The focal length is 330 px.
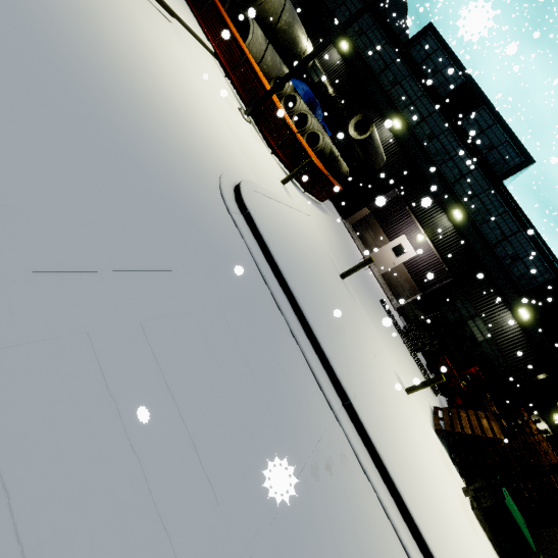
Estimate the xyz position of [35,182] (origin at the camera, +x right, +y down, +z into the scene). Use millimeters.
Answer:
(-2344, -935, 3124)

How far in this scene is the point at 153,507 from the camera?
252cm

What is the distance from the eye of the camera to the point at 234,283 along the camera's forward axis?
17.3 ft

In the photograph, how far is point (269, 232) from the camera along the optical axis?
23.6ft

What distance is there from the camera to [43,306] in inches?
102

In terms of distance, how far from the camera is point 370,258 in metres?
10.3

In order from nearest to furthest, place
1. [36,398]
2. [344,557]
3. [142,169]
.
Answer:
[36,398]
[344,557]
[142,169]

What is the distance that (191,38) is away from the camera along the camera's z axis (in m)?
11.4

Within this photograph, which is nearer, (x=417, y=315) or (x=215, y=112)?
(x=215, y=112)

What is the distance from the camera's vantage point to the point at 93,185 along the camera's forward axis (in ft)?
12.3

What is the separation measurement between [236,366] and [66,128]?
3.56 meters

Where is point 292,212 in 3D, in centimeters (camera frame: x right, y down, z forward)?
(40, -201, 981)

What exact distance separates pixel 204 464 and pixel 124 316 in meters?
1.60

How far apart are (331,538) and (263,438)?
4.97ft

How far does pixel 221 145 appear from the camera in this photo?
841 centimetres

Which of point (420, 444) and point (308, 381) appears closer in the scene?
point (308, 381)

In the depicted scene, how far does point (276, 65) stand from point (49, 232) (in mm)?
17055

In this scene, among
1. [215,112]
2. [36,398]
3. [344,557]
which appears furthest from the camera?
[215,112]

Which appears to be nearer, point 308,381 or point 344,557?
point 344,557

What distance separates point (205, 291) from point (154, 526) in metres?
2.66

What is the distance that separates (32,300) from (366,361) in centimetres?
730

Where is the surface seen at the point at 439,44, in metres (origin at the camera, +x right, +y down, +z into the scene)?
(9.98, -14.64, 20.19)

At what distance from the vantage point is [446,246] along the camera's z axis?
58.2 ft
